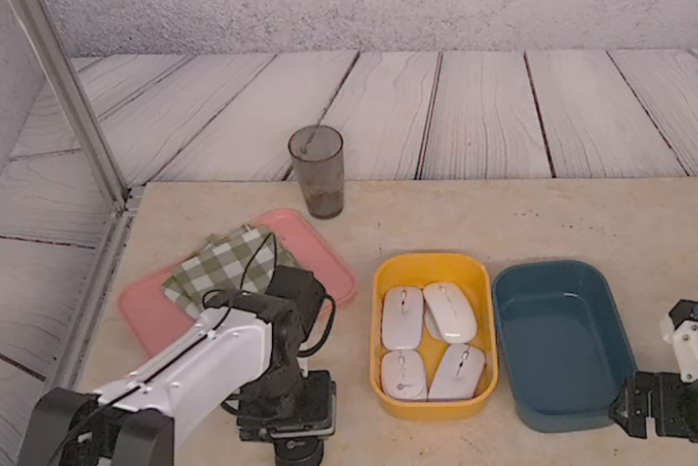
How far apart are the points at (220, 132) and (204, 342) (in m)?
0.660
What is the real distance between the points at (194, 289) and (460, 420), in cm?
43.8
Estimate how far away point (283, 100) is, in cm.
115.0
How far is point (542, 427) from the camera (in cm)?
95.1
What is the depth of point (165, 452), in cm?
48.0
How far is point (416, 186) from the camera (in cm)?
125.9
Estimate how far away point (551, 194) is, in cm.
124.7
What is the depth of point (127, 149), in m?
1.219
